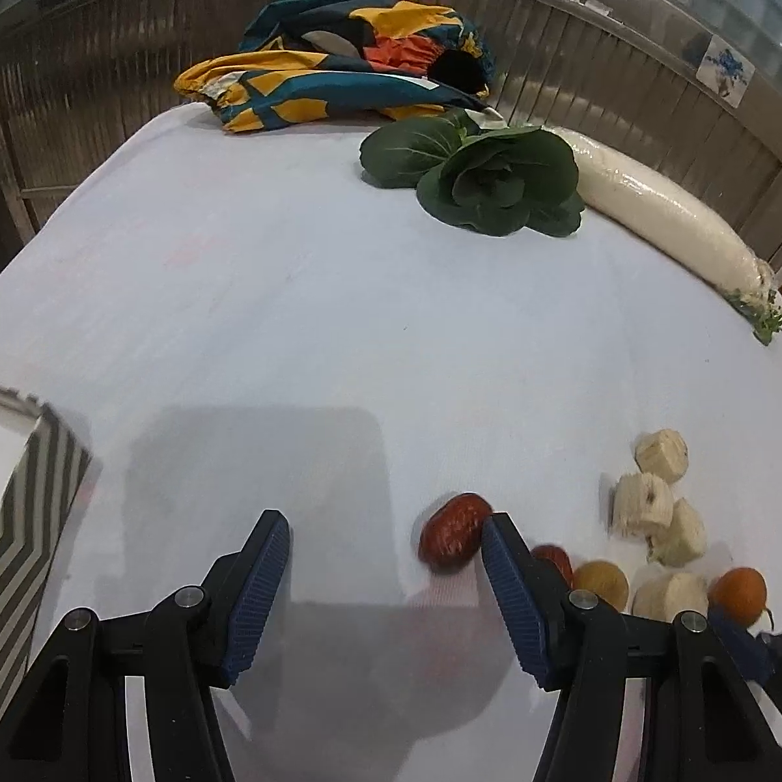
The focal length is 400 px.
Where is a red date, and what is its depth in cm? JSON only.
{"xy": [452, 534], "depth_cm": 12.3}
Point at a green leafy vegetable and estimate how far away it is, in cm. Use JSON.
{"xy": [487, 175], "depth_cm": 23.5}
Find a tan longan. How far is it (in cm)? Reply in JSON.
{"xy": [603, 583], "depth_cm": 11.4}
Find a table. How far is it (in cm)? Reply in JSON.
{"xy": [323, 293], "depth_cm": 18.0}
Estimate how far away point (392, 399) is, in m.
0.158
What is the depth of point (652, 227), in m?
0.273
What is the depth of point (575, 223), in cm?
24.9
